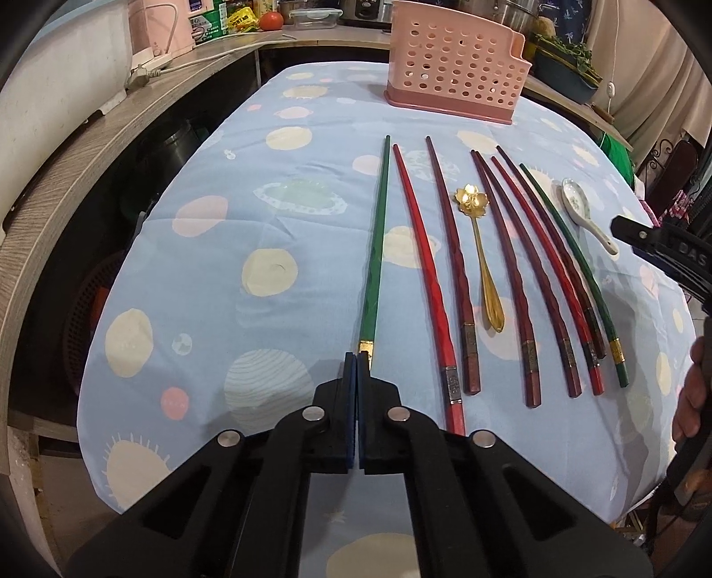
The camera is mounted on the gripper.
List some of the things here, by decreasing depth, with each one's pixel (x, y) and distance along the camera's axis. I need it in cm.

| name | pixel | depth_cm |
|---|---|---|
| white ceramic spoon | [574, 199] | 21.5 |
| gold flower spoon | [473, 202] | 19.1 |
| red chopstick | [530, 362] | 13.4 |
| red chopstick | [470, 366] | 13.4 |
| red chopstick | [454, 412] | 12.1 |

